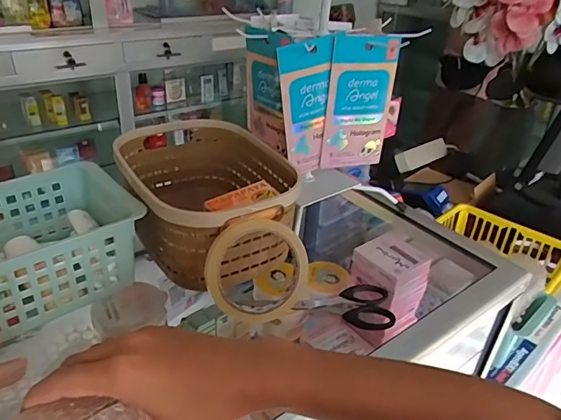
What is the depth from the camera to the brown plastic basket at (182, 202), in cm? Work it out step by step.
Edge pixels: (125, 183), (300, 183)
Real size parallel to the image plane ~ 19.7 cm
Apparent size = 300 - 125 = 175 px
Focal length ~ 470 px
Distance from the camera = focal length * real size / apparent size = 470 * 19.7 / 175 = 52.9 cm
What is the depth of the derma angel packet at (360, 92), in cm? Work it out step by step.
Edge pixels: (368, 34), (352, 166)
Real size parallel to the image plane ~ 14.7 cm
Apparent size = sqrt((368 - 352)**2 + (166 - 34)**2) = 133 px
Distance from the camera = focal length * real size / apparent size = 470 * 14.7 / 133 = 51.9 cm
